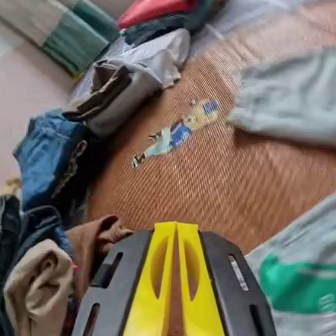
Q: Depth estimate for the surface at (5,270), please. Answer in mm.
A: The depth is 227 millimeters.
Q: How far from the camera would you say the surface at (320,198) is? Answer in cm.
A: Roughly 21.1 centimeters.
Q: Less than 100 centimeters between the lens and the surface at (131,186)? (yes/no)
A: Yes
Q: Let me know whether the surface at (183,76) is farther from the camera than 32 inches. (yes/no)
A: No
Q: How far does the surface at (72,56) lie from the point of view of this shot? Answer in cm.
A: Looks like 178.7 centimeters.
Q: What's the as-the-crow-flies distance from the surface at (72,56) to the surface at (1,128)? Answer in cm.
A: Roughly 103.1 centimeters in a straight line.
